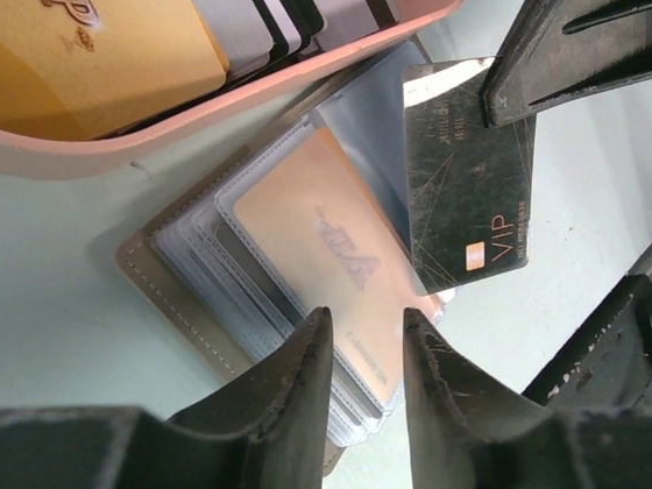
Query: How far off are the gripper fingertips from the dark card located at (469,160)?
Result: About 7.7 cm straight-line.
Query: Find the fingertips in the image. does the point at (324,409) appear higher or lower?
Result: In the image, the point at (324,409) appears lower than the fingertips.
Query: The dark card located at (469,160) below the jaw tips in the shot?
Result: No.
